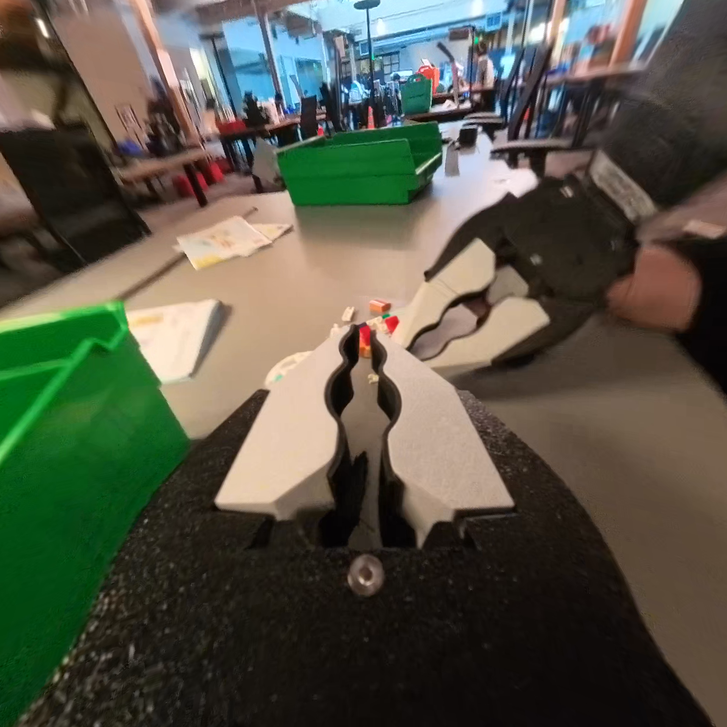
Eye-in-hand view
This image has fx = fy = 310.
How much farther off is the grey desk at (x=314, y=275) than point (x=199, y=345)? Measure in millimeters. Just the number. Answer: 104
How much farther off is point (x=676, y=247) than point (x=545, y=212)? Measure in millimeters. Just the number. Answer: 59
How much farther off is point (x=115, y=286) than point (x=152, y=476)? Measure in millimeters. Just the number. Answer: 285
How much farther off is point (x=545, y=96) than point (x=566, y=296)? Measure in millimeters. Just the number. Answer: 4176
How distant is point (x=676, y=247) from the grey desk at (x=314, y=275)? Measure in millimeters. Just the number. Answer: 343
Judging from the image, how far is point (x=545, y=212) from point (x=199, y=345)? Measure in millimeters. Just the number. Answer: 292
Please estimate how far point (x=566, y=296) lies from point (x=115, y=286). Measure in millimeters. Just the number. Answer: 553
